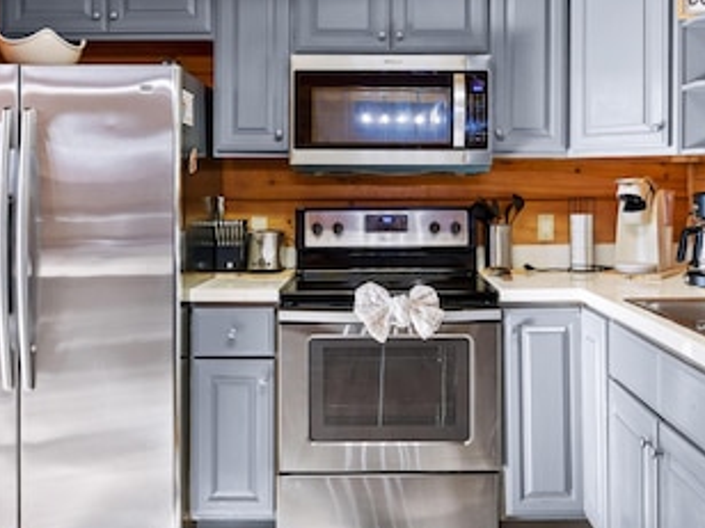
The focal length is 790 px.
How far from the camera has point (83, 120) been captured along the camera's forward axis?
2.57m

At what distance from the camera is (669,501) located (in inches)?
77.2

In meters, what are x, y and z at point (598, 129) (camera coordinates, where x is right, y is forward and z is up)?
(0.92, 2.86, 0.50)

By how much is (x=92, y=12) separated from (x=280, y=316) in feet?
4.65

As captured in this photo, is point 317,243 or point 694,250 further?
point 317,243

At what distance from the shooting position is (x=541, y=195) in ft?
10.9

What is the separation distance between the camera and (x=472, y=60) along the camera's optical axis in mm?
2851

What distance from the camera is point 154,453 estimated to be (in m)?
2.69

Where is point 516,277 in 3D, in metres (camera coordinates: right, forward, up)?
(0.63, 3.02, -0.05)

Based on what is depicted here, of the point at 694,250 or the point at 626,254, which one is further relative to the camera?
the point at 626,254

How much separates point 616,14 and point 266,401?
1863 mm

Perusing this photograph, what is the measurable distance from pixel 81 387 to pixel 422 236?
136cm

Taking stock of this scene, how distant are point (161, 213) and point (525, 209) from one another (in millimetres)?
1569

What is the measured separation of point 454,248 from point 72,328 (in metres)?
1.44

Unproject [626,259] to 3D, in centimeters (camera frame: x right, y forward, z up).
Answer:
(110, 312, 2)

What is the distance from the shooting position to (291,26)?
298 cm

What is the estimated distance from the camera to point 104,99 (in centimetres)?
257

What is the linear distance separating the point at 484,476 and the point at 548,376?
410 mm

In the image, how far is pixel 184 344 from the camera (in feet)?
8.99

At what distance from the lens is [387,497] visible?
274 cm
